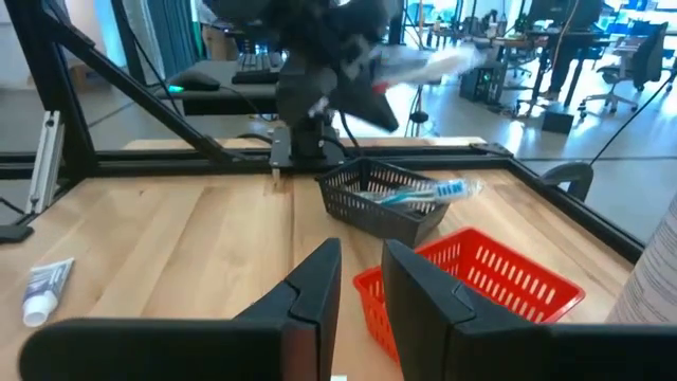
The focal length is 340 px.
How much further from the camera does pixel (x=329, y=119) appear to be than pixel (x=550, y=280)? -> 29 centimeters
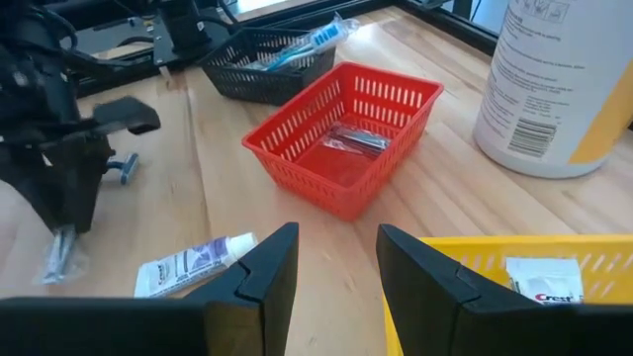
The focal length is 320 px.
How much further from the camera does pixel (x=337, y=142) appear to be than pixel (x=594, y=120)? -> 11 centimeters
